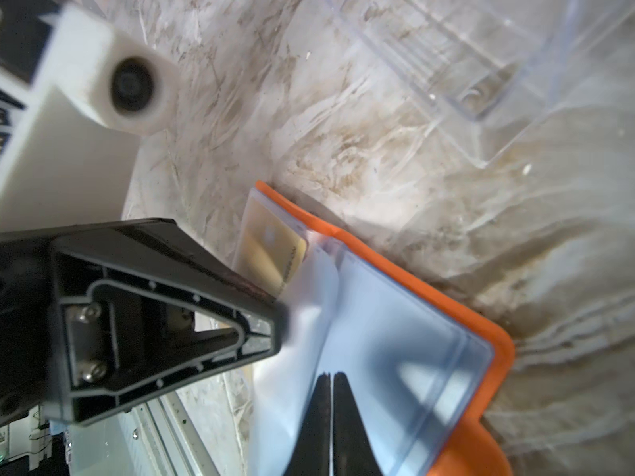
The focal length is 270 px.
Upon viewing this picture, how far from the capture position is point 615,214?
0.064m

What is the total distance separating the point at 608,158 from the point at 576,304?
0.037 m

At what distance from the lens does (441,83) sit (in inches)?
3.68

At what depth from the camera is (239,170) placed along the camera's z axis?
0.601 feet

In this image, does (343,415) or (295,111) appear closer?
(343,415)

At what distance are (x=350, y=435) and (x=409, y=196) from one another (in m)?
0.076

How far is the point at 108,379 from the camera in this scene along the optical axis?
10.1 centimetres

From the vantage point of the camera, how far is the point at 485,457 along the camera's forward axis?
8.0 centimetres

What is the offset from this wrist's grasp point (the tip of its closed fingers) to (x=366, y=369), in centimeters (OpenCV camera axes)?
(1.5, 0.0, 1.3)

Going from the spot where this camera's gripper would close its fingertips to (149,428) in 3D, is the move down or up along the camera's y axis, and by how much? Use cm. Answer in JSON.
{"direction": "down", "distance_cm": 14.0}

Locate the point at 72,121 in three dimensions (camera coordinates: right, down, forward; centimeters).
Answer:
(-8.7, -3.9, 10.0)

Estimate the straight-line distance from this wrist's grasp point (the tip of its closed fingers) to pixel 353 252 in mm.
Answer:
50

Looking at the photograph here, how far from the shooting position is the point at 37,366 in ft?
0.322

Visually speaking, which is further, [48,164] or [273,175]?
[273,175]

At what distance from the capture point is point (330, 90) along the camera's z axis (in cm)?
13.0

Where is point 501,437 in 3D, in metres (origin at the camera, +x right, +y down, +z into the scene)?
(0.058, 0.059, 0.081)

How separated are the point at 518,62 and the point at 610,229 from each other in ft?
0.171

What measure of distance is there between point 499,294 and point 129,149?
0.524 feet

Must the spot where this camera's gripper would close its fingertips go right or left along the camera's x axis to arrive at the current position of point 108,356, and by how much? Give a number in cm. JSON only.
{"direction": "left", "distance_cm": 8.1}

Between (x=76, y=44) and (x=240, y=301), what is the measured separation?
3.70 inches

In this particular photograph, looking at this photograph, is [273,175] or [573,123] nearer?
[573,123]

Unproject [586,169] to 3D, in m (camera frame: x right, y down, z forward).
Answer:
(0.073, -0.017, 0.068)

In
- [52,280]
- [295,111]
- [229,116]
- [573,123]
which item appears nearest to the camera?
[573,123]

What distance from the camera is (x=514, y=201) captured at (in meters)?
0.079

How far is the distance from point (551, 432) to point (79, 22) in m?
0.184

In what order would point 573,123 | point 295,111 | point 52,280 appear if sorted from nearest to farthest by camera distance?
point 573,123 < point 52,280 < point 295,111

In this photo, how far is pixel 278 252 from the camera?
14.3 centimetres
